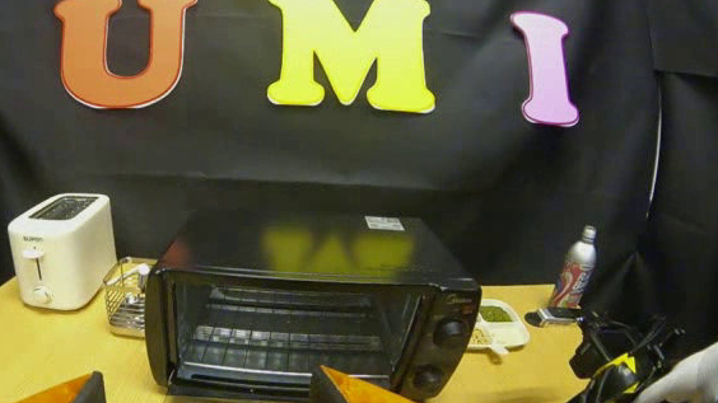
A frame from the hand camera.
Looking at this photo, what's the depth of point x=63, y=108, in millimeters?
Looking through the camera, point x=63, y=108 is about 616 millimeters away.
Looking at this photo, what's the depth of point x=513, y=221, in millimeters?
Looking through the camera, point x=513, y=221 is about 864 millimeters away.
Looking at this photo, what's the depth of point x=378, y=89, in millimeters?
Looking through the camera, point x=378, y=89 is about 765 millimeters away.
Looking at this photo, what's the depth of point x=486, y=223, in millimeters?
Looking through the camera, point x=486, y=223 is about 850 millimeters away.
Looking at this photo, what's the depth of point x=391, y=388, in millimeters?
Looking through the camera, point x=391, y=388 is about 397 millimeters away.
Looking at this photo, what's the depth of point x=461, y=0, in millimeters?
Looking through the camera, point x=461, y=0 is about 752 millimeters away.
